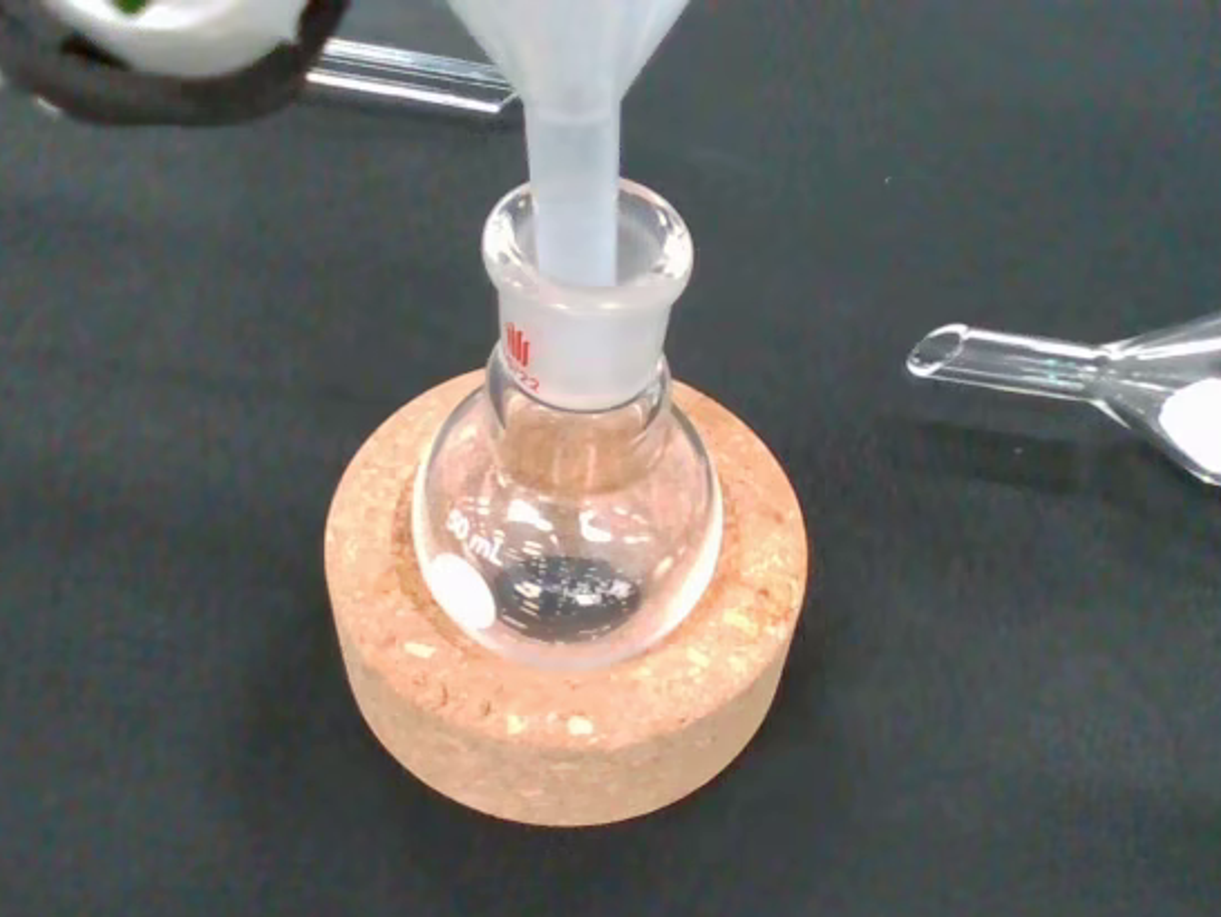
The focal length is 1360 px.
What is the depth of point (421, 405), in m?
0.237
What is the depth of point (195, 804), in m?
0.223
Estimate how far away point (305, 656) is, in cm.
24.0
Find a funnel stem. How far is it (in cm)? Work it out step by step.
Location: (960, 356)
Opposite edges: (915, 348), (1098, 375)
Span in the image = sqrt((1098 - 915)^2 + (375 - 348)^2) = 185 px
True span ≈ 3.6 cm
Depth = focal length * true span / span in the image = 1360 * 3.6 / 185 = 26.5 cm
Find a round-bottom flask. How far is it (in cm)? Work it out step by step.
Location: (569, 524)
Opposite edges: (439, 433), (687, 422)
Span in the image = sqrt((687 - 439)^2 + (433 - 422)^2) = 248 px
True span ≈ 3.8 cm
Depth = focal length * true span / span in the image = 1360 * 3.8 / 248 = 20.8 cm
